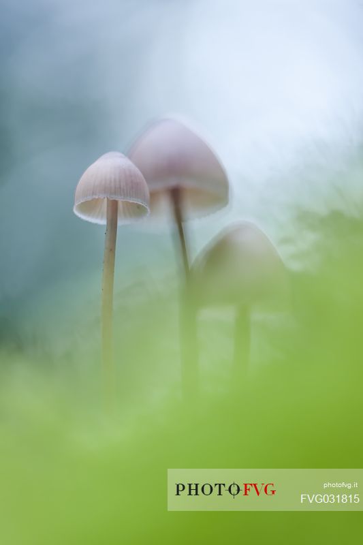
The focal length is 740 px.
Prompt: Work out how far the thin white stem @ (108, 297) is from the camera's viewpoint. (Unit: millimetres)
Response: 124 millimetres

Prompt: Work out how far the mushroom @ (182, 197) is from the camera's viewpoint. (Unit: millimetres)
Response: 143 millimetres

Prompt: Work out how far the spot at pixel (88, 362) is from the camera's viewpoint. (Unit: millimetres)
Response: 126 millimetres

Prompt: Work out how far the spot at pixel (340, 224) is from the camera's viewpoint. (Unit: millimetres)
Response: 86 millimetres

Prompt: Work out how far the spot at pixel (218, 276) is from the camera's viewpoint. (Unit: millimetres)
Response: 126 millimetres

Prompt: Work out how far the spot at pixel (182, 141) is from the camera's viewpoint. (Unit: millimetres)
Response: 137 millimetres

